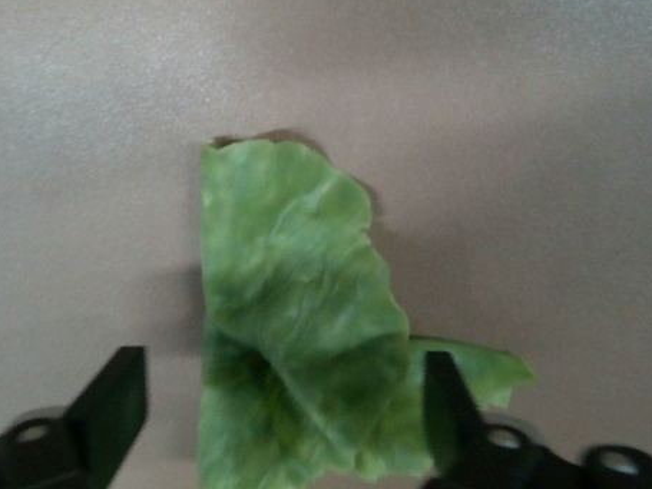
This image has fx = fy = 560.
For the lettuce at pixel (294, 326), what's the left/right correction for the gripper in cm?
Answer:
0.3 centimeters right
Which vertical adjustment, up or down in the camera picture, aims the jaws straight at the lettuce at pixel (294, 326)?
(A) up
(B) down
Answer:
A
